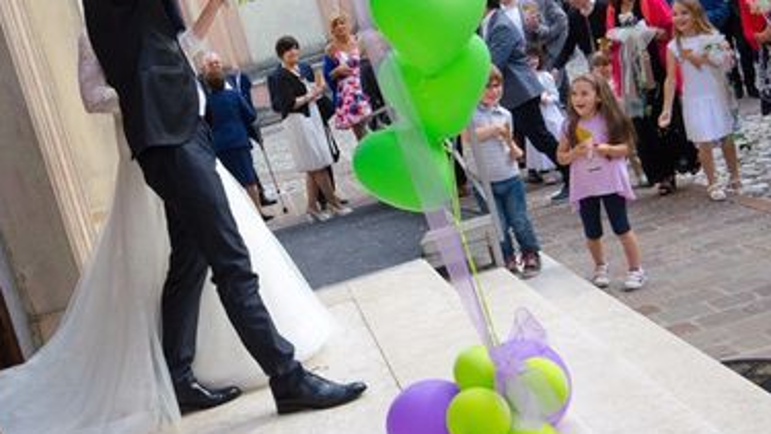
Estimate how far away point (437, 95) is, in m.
2.992
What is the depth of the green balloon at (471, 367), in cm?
299.4
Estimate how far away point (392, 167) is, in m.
3.094
